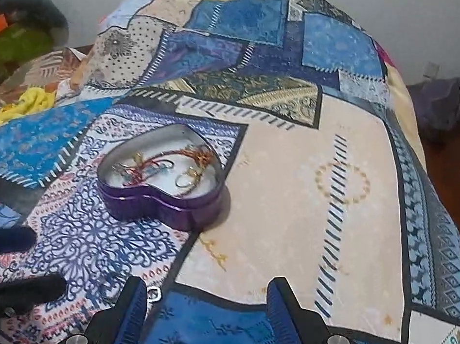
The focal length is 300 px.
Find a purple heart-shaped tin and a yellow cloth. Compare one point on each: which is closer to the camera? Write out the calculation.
Purple heart-shaped tin: at (164, 187), depth ≈ 23.0 cm
Yellow cloth: at (28, 101), depth ≈ 63.4 cm
Depths: 23.0 < 63.4
Answer: purple heart-shaped tin
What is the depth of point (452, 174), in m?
1.013
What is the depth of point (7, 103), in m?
0.900
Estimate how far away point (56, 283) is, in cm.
14.3
